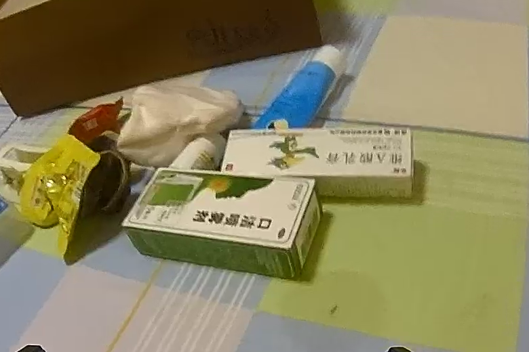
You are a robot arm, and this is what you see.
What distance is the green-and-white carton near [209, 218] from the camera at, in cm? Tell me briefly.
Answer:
The estimated depth of the green-and-white carton near [209, 218] from the camera is 31.0 cm.
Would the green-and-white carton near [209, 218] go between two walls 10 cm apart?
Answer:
yep
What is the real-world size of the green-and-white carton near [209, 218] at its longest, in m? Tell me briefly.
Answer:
At full length, the green-and-white carton near [209, 218] measures close to 0.119 m.
